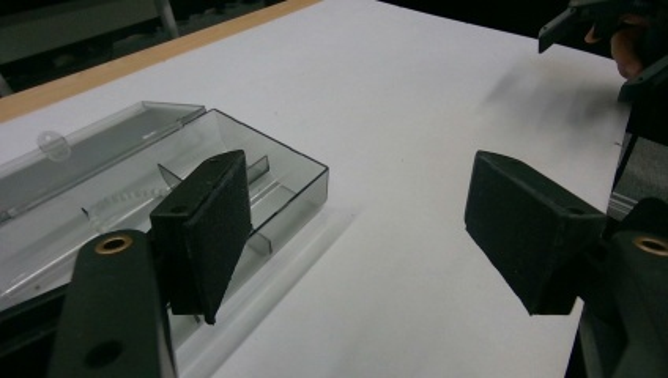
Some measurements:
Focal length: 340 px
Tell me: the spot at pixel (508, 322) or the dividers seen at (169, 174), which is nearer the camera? spot at pixel (508, 322)
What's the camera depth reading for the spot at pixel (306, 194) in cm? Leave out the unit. 22.7
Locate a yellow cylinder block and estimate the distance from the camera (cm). not found
